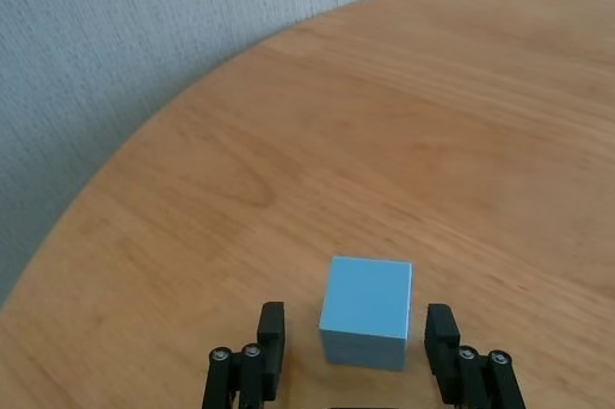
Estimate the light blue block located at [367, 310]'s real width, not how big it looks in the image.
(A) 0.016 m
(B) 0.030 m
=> (B) 0.030 m
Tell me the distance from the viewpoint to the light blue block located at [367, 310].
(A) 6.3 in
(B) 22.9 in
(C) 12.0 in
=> (A) 6.3 in
